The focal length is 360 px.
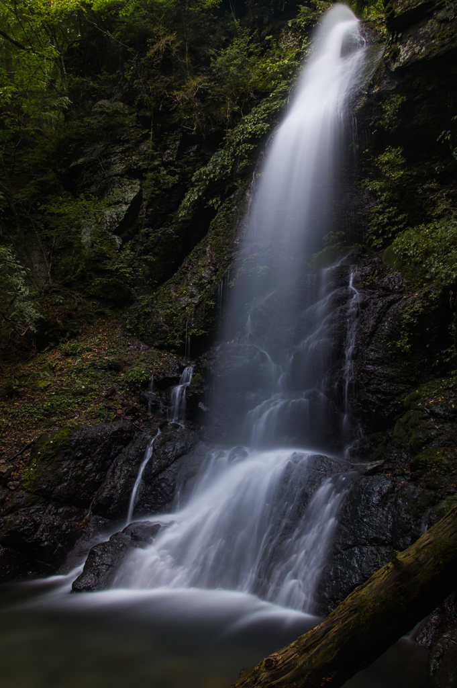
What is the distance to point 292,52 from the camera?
1303 centimetres

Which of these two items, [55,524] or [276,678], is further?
[55,524]

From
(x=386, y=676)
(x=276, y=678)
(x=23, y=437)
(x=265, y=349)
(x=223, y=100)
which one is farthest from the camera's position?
(x=223, y=100)

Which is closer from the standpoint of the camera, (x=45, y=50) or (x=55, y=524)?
(x=55, y=524)

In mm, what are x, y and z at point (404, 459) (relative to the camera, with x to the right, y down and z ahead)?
(2715, 1777, 5602)

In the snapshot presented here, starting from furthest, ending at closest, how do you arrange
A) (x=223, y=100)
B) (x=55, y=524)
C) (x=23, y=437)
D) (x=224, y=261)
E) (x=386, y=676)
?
(x=223, y=100) > (x=224, y=261) > (x=23, y=437) > (x=55, y=524) > (x=386, y=676)

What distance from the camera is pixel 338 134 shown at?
10.1 m

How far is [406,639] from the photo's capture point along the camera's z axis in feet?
11.3

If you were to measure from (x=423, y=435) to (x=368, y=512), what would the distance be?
62.5 inches

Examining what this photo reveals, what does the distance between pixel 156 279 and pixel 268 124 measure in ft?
20.0

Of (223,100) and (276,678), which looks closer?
(276,678)

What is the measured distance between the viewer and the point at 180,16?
1440 cm

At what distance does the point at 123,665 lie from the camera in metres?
3.40

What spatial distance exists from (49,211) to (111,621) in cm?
1178

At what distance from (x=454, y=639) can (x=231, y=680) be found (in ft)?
6.47

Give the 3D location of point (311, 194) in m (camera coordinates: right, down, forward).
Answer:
(2.37, -4.28, 10.41)

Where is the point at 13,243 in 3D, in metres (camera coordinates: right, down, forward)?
(-7.21, -3.37, 12.18)

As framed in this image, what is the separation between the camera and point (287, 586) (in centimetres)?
448

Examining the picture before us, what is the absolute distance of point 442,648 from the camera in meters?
3.14

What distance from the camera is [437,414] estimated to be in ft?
17.9

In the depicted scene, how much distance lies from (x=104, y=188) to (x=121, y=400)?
29.1 feet

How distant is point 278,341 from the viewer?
29.5ft

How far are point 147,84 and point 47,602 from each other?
1662 cm
